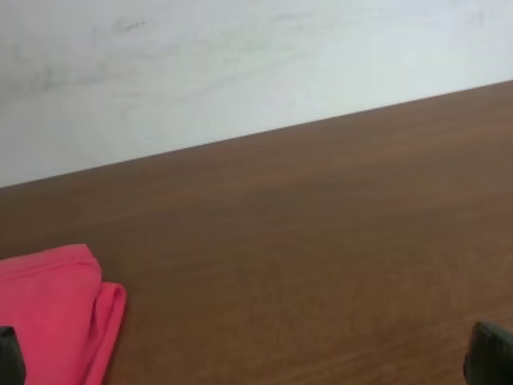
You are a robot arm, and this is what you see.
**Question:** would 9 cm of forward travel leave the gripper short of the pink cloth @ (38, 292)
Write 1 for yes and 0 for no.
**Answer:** 1

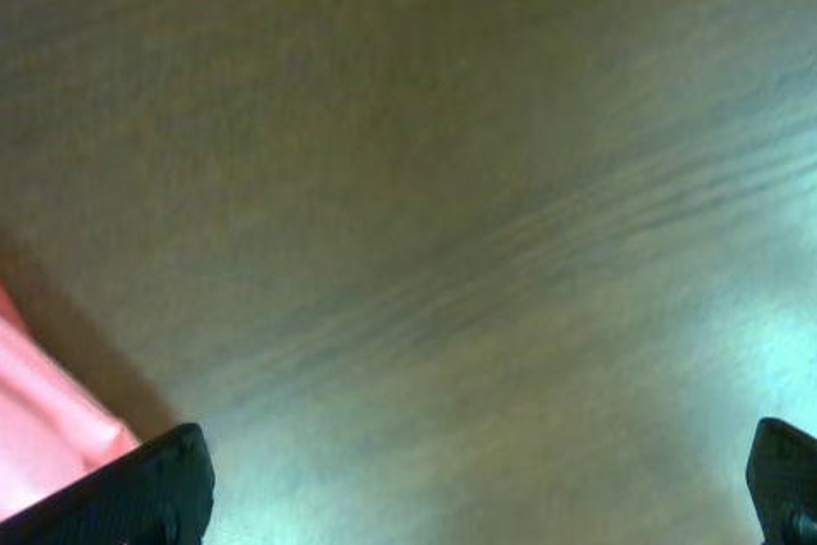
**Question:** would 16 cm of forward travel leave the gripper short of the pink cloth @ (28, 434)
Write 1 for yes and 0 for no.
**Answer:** 0

